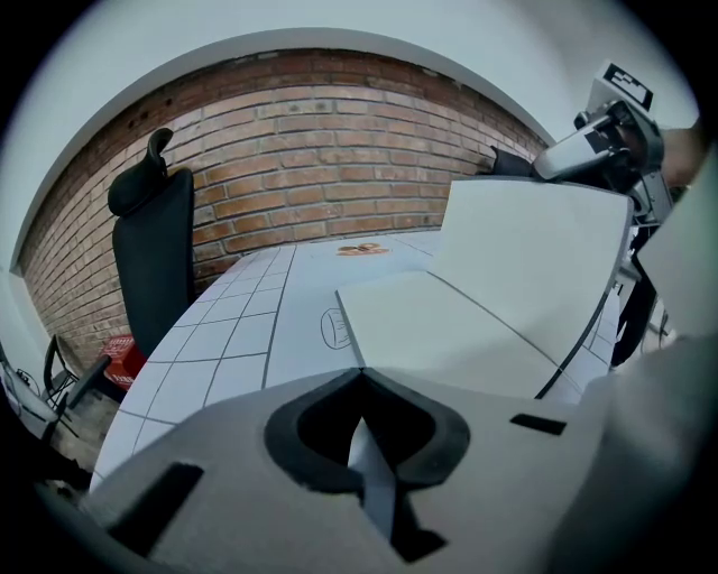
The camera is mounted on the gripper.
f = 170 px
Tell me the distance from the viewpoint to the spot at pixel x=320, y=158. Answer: approx. 46.0 cm
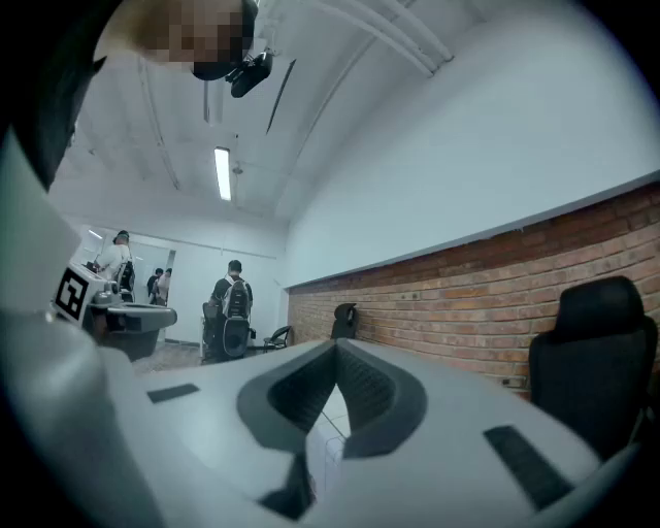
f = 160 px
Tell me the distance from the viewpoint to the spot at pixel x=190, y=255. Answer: approx. 265.9 cm
